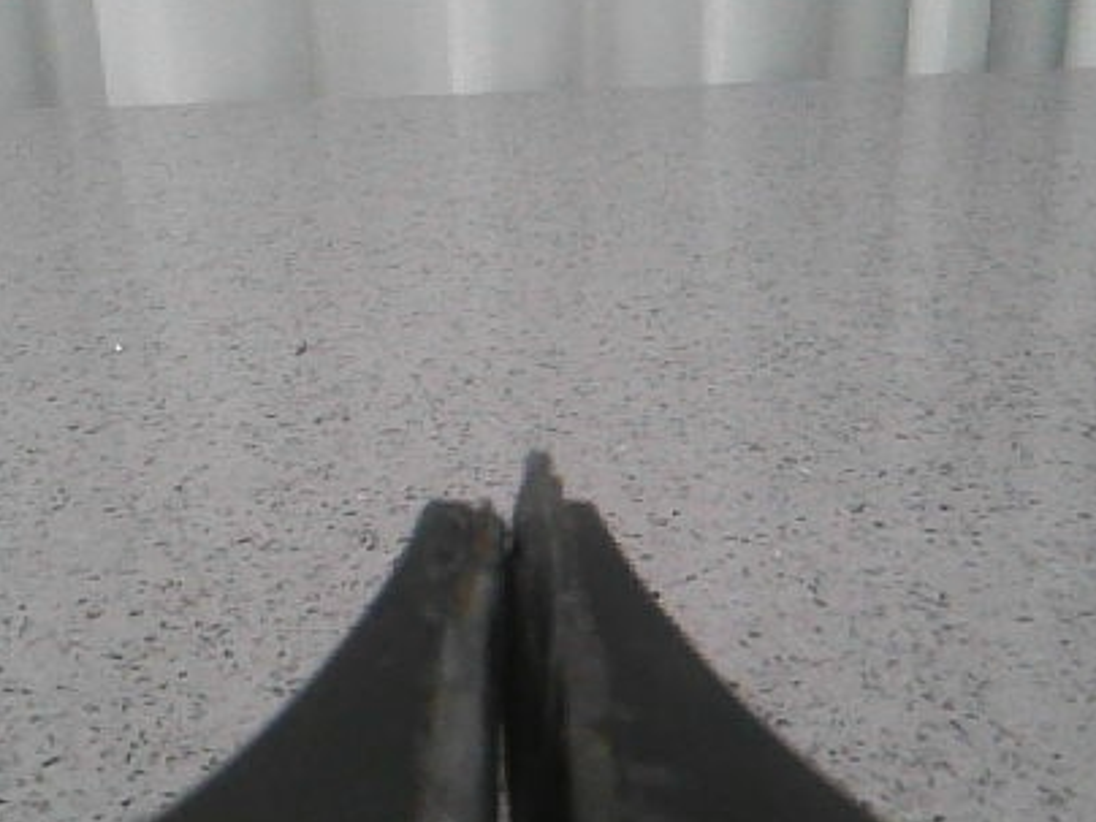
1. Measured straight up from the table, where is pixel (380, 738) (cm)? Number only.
11.1
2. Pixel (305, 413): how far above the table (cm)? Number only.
0.0
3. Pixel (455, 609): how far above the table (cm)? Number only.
10.6
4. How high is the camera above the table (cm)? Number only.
16.1
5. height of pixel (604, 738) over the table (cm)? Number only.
11.0
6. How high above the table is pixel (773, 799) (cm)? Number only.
11.0
